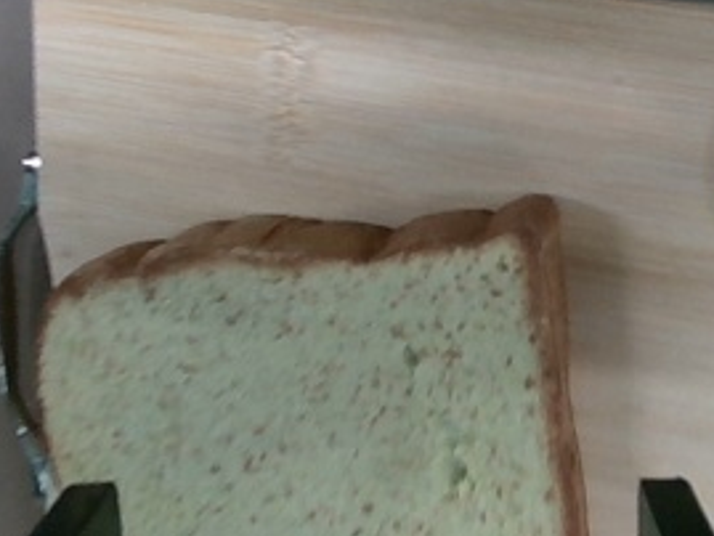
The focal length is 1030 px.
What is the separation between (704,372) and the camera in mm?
246

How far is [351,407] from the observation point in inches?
10.25

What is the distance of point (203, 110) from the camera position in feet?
0.851

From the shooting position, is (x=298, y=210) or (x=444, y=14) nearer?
(x=444, y=14)

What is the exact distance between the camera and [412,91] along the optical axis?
0.789 ft

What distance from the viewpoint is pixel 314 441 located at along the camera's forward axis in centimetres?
26.8

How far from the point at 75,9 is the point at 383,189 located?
9.0 centimetres

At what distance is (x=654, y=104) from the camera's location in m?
0.224

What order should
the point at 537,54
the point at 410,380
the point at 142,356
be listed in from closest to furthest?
1. the point at 537,54
2. the point at 410,380
3. the point at 142,356

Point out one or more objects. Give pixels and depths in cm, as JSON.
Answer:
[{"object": "slice", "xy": [314, 423], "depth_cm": 26.6}]

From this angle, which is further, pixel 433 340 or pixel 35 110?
pixel 35 110

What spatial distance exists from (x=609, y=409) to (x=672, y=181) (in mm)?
63

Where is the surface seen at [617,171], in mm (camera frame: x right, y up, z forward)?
(60, 22, 233)

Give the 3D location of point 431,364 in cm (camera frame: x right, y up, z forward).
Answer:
(1.8, -2.2, 24.8)

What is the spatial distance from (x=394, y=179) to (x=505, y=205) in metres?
0.028

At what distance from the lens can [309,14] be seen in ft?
0.789

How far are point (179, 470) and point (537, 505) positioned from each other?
95 millimetres

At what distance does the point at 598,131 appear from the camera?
230 mm
